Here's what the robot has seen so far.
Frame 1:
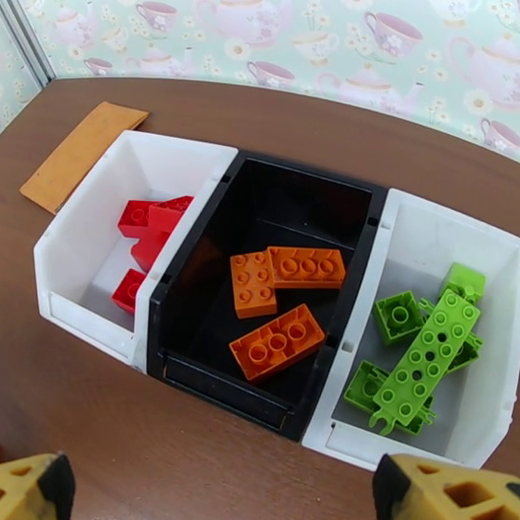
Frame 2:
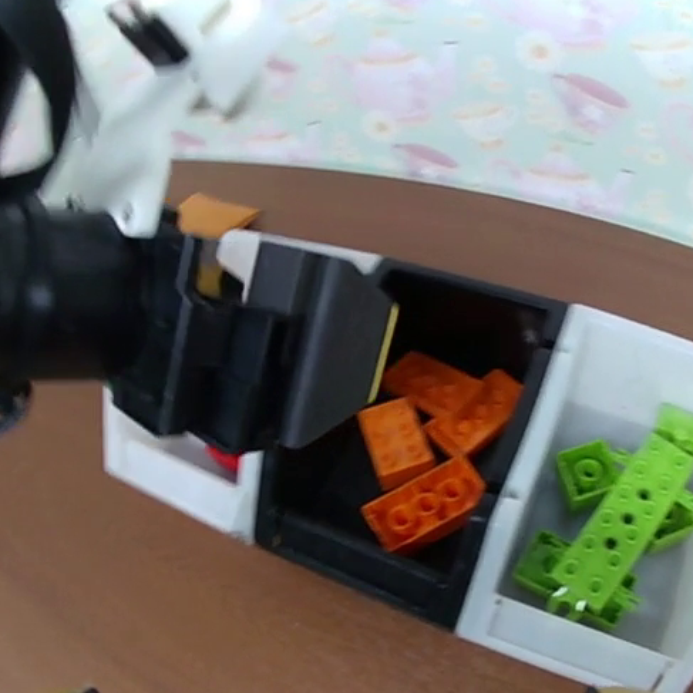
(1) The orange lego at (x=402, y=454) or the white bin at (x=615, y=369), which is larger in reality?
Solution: The white bin
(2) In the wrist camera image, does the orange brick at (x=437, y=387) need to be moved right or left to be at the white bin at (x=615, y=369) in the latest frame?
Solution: Right
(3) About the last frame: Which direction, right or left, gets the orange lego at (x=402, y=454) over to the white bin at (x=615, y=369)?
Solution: Right
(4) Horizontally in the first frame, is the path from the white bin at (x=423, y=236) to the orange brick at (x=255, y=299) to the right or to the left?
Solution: Left
